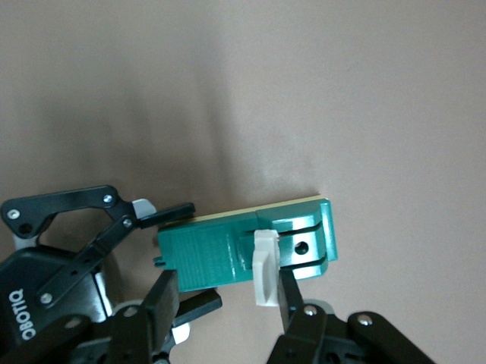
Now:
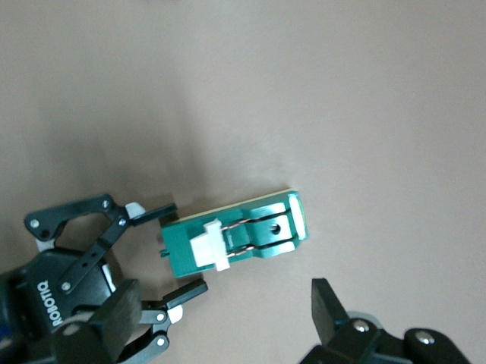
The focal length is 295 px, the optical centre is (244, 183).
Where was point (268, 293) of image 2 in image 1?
hidden
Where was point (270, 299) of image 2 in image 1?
hidden
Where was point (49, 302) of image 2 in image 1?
[23, 316]
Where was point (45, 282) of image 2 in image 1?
[20, 291]
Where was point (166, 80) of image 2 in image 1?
[186, 53]
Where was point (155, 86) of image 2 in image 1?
[172, 59]
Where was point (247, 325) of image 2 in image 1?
[256, 351]
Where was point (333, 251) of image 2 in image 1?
[367, 275]
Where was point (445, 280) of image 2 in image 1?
out of view
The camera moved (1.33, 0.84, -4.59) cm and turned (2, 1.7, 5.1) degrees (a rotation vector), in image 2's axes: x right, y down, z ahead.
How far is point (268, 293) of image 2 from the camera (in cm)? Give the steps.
In image 1: hidden, so can't triangulate
Depth ≈ 28.1 cm
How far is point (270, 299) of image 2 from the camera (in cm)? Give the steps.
In image 1: hidden, so can't triangulate
Depth ≈ 28.1 cm
